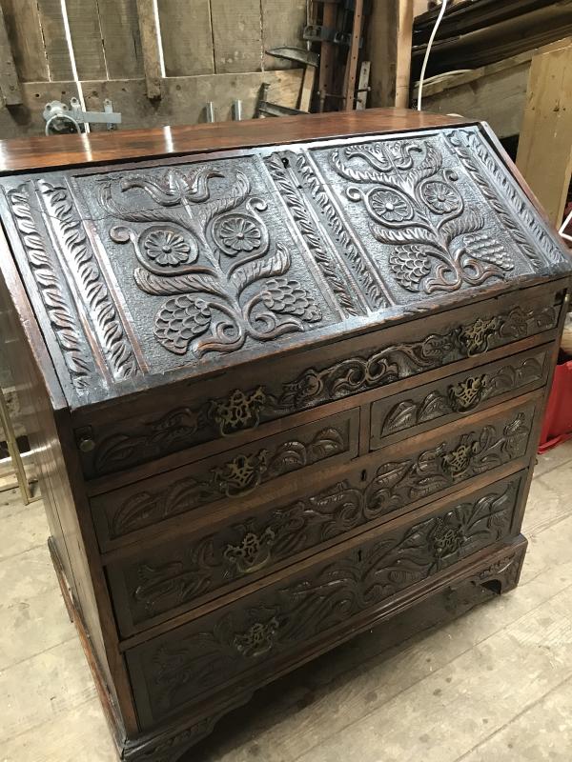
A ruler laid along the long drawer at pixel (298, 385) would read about 0.83m.
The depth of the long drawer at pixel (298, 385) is 1.41m.
